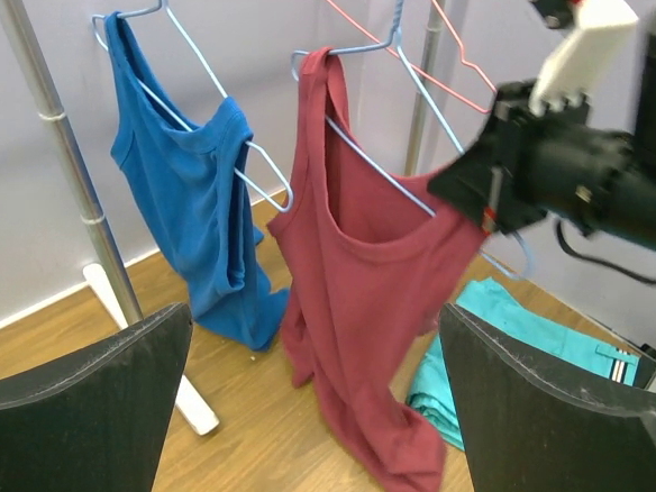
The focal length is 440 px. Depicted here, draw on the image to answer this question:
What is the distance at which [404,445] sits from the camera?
0.544m

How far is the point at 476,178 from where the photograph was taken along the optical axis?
33.1 cm

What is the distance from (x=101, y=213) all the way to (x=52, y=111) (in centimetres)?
12.6

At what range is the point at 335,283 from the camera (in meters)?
0.460

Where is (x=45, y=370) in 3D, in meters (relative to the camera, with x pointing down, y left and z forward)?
(0.026, 0.058, 0.090)

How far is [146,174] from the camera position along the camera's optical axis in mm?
596

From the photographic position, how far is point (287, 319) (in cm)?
64.8

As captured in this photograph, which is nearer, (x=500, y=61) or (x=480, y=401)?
(x=480, y=401)

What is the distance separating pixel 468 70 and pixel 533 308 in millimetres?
431

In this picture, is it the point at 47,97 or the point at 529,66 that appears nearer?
the point at 47,97

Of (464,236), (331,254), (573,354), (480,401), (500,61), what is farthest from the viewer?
(500,61)

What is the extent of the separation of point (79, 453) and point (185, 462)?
544 millimetres

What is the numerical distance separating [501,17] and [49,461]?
789 mm

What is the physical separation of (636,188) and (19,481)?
27.3 cm

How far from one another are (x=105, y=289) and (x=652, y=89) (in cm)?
74.5

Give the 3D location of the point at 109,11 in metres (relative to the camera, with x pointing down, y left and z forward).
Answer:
(-0.296, 0.277, 0.564)

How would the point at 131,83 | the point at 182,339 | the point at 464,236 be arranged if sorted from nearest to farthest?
the point at 182,339
the point at 464,236
the point at 131,83

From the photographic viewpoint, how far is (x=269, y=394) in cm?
62.6

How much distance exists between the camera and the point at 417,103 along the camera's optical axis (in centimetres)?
78.3

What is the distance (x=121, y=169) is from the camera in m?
0.632

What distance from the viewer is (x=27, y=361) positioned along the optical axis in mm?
645

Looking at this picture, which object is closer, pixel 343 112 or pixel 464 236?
pixel 464 236

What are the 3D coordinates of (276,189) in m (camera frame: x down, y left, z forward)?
(-0.122, 0.111, 0.961)
